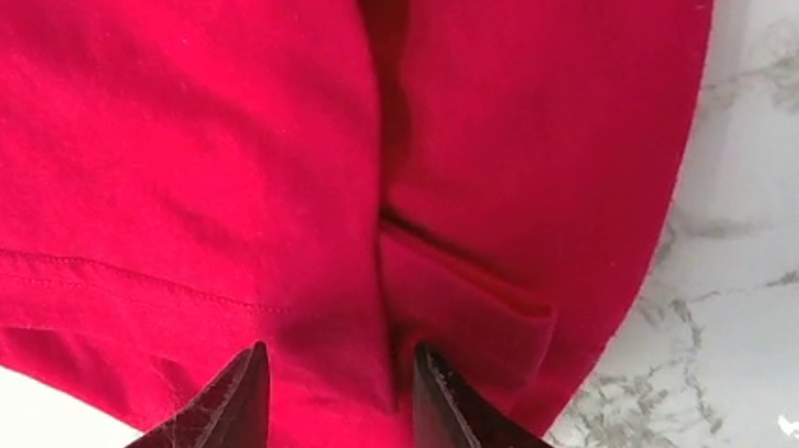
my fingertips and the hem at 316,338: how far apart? 0.3 in
